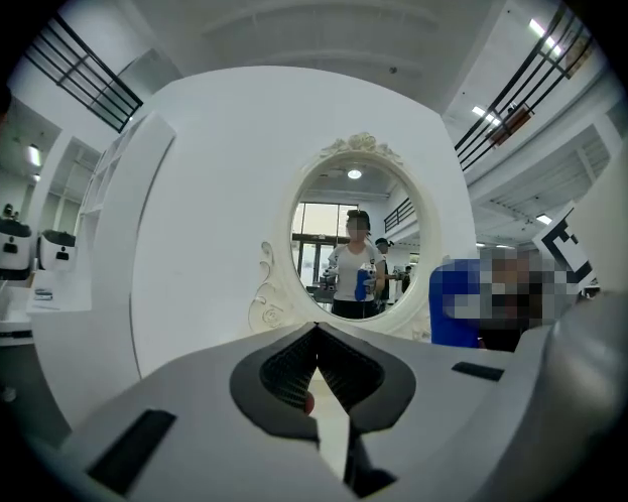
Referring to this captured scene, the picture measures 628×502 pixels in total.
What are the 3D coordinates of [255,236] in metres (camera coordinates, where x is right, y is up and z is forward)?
(-0.189, 0.047, 0.474)

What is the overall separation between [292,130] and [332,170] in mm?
257

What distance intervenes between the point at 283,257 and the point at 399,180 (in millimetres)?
498

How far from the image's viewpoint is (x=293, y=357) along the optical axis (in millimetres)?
73

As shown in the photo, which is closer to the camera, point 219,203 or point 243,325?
point 243,325

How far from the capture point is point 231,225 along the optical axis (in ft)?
1.615

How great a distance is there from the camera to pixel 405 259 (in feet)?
1.517

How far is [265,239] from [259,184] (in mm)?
209

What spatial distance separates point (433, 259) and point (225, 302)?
0.691 metres

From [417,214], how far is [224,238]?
68.4 centimetres

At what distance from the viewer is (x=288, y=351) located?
0.226 ft

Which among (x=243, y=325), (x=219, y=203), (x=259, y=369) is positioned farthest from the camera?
(x=219, y=203)

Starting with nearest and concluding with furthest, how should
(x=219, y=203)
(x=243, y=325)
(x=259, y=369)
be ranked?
(x=259, y=369) → (x=243, y=325) → (x=219, y=203)

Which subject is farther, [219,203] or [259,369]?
[219,203]

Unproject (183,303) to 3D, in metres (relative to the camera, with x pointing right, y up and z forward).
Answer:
(-0.505, -0.208, 0.472)

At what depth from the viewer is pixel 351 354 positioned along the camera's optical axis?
68 mm

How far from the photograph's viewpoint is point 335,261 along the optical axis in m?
0.507

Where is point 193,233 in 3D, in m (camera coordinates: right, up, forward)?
(-0.481, 0.069, 0.513)

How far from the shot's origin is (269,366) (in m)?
0.055

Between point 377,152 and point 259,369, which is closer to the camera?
point 259,369

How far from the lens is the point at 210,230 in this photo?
19.80 inches

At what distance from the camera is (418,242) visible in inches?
17.97

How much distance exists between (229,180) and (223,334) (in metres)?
0.568
